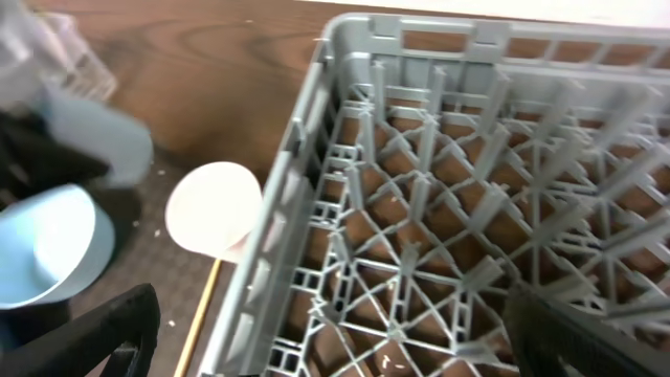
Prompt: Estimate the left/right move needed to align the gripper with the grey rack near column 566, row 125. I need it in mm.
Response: 236 millimetres right or so.

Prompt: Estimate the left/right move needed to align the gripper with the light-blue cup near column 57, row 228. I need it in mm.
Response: 302 millimetres left or so.

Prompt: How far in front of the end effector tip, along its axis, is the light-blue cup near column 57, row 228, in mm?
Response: 242 millimetres from the fingertips.

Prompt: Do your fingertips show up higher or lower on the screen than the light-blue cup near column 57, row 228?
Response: In the 2D image, the fingertips appear lower than the light-blue cup near column 57, row 228.

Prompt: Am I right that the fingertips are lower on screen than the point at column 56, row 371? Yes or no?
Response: No.

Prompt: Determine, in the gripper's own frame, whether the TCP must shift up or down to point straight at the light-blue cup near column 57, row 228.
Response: Go down.

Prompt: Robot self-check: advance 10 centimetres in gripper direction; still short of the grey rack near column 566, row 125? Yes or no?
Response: Yes.

